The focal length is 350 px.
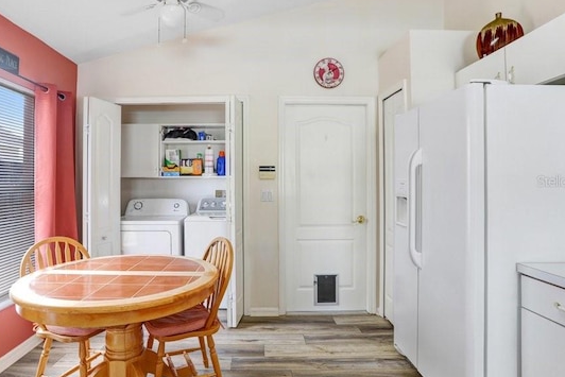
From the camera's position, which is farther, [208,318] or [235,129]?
[235,129]

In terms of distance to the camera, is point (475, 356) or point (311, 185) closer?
point (475, 356)

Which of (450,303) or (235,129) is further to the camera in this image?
(235,129)

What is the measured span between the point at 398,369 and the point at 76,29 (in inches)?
133

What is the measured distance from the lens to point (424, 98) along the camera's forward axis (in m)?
2.69

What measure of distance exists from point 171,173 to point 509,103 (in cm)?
292

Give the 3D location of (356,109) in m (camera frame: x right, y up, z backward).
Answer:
(0.69, 0.74, -3.36)

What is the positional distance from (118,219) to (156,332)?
170 centimetres

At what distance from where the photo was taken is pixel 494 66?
2210mm

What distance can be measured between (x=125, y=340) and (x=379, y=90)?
2836 mm

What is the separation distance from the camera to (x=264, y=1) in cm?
295

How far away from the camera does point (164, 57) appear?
10.6ft

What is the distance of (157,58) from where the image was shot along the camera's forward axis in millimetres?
3234

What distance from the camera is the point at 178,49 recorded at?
324 centimetres

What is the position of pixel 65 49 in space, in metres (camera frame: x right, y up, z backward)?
(-1.86, 1.19, -2.86)

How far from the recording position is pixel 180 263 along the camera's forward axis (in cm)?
218

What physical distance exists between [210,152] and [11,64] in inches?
70.9

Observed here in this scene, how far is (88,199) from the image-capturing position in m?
2.79

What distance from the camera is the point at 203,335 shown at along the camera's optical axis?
1933 mm

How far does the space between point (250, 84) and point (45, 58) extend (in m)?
1.70

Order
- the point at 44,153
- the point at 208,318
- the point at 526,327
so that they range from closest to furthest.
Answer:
1. the point at 526,327
2. the point at 208,318
3. the point at 44,153

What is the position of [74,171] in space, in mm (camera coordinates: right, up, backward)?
(-1880, 154, -3061)

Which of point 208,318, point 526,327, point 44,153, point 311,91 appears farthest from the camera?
point 311,91
